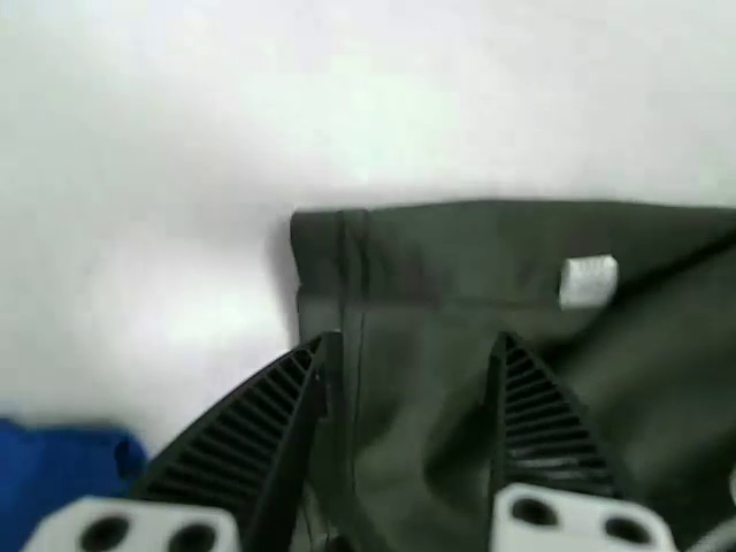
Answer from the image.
Operator: need distance pixel (277, 140) to the small white label at (589, 280)
Robot: 9.3 centimeters
Operator: How much farther from the viewer is pixel (114, 93) than pixel (231, 482)?
Robot: 4.3 centimeters
Operator: More than 10 centimeters between the camera and the small white label at (589, 280)? (Y/N)
Robot: Y
